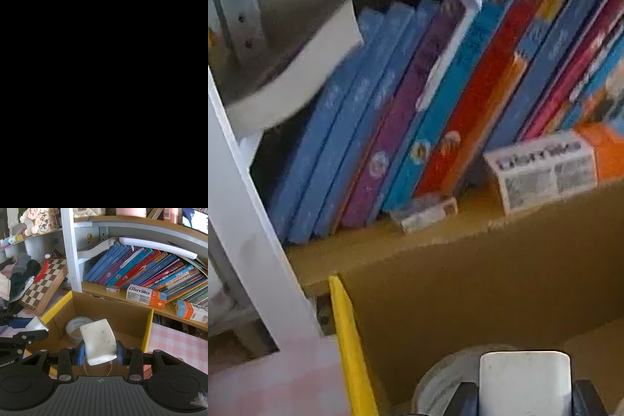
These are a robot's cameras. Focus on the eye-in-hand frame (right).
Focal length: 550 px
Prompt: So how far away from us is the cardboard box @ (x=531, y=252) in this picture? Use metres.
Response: The cardboard box @ (x=531, y=252) sits about 0.333 m away.

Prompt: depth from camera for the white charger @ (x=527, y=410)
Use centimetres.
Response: It's roughly 12.8 cm from the lens.

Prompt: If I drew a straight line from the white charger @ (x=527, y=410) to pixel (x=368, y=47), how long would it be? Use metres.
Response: ~0.388 m

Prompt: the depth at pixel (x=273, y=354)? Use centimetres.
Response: Roughly 45.6 cm.

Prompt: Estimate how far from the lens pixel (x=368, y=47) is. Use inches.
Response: That's 18.1 in.

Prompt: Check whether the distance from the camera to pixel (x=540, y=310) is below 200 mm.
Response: No.

